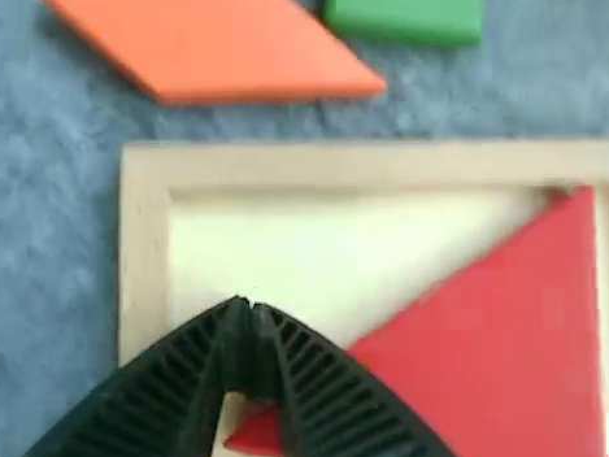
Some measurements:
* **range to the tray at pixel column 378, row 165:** 12.3 centimetres
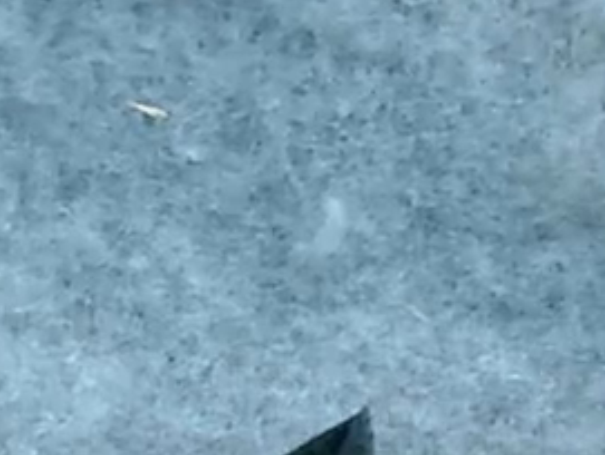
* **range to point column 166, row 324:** 14.0 centimetres
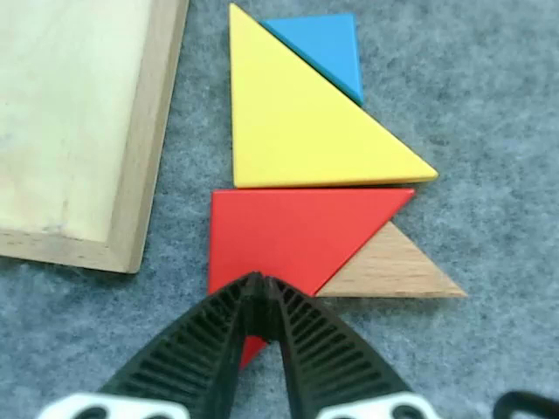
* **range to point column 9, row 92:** 14.7 centimetres
